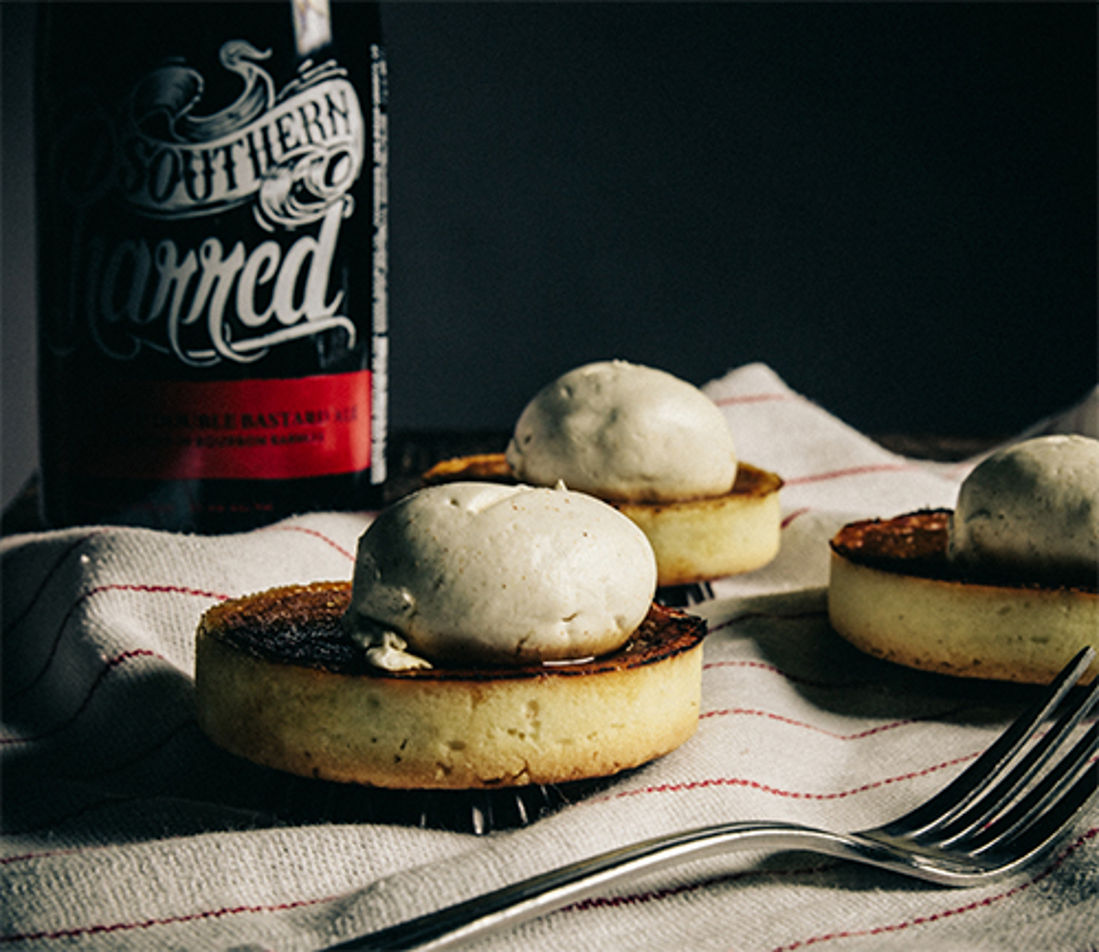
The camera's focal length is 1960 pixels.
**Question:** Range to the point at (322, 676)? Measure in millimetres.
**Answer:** Approximately 318 millimetres.

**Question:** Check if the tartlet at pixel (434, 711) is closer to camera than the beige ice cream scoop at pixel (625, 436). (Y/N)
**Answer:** Y.

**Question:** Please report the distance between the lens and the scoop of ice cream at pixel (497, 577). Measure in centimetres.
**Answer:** Approximately 32.2 centimetres.

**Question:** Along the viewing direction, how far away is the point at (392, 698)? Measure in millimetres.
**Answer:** Approximately 316 millimetres.

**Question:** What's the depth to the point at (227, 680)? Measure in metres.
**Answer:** Approximately 0.330 metres.

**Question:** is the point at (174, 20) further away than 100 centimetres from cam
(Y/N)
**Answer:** N.

